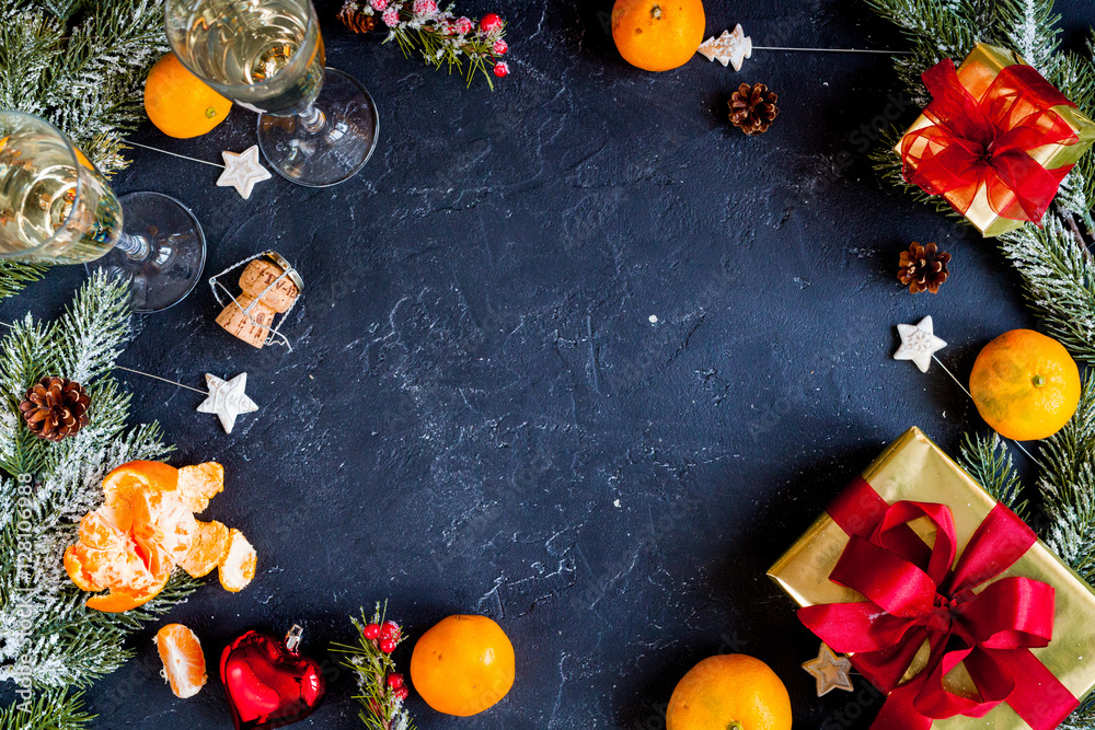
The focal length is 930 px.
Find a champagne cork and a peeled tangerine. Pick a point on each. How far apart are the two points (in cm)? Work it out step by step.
Champagne cork: pixel (256, 308), depth ≈ 50.9 cm
Peeled tangerine: pixel (154, 535), depth ≈ 48.1 cm
Offset in the image plane ≈ 12.7 cm
Depth offset = 50.9 - 48.1 = 2.8 cm
Distance = √(offset in the image plane² + depth offset²) = √(12.7² + 2.8²) = 13.0 cm
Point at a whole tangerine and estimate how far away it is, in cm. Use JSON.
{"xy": [1025, 385], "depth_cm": 48.8}
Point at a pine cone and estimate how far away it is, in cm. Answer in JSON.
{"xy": [56, 408], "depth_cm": 49.1}
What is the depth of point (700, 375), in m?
0.527
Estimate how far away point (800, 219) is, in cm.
53.0
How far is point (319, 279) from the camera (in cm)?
52.7
